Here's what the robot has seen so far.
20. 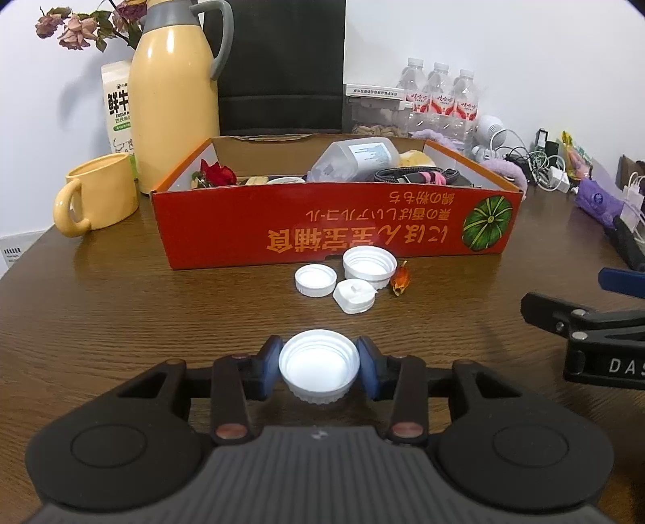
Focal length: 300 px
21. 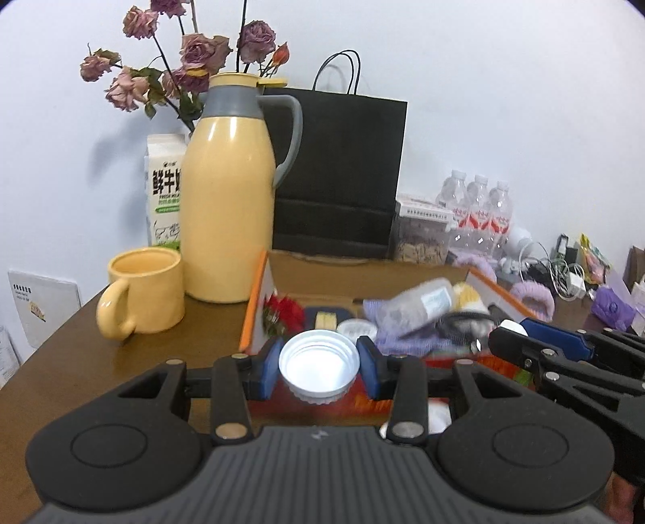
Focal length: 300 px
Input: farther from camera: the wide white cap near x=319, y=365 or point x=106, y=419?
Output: the wide white cap near x=319, y=365
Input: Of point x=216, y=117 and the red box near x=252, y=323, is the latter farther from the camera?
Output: No.
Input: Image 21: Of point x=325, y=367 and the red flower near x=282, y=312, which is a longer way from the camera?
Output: The red flower near x=282, y=312 is deeper.
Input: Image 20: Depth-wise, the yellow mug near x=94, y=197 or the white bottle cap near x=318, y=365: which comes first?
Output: The white bottle cap, by the look of it.
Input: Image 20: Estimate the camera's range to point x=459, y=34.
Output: Point x=459, y=34 sits about 47.2 cm away.
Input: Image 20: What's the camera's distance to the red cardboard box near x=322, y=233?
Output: About 23.2 cm.
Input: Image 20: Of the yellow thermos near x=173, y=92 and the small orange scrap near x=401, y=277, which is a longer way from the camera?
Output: The yellow thermos lies farther out.
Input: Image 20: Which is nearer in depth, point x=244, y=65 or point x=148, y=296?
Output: Going with point x=148, y=296.
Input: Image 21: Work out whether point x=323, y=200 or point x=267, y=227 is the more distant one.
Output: It would be point x=323, y=200.
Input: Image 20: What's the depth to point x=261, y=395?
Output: Estimated at 10.1 cm.
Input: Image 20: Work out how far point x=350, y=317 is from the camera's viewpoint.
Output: Roughly 19.7 cm from the viewpoint.
